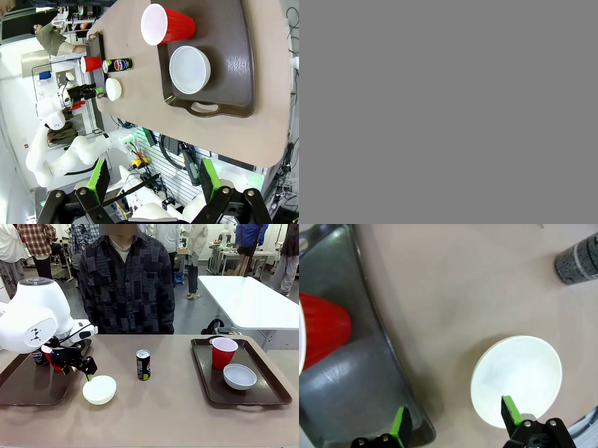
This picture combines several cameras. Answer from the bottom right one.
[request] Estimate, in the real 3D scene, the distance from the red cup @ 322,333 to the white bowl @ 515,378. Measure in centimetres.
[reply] 20.0 cm
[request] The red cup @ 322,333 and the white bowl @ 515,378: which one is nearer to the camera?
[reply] the red cup
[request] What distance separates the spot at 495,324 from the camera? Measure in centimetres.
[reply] 20.7 cm
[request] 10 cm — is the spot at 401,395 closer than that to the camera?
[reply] no
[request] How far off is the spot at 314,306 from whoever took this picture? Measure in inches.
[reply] 4.7 in
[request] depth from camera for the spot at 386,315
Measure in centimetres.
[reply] 19.4 cm
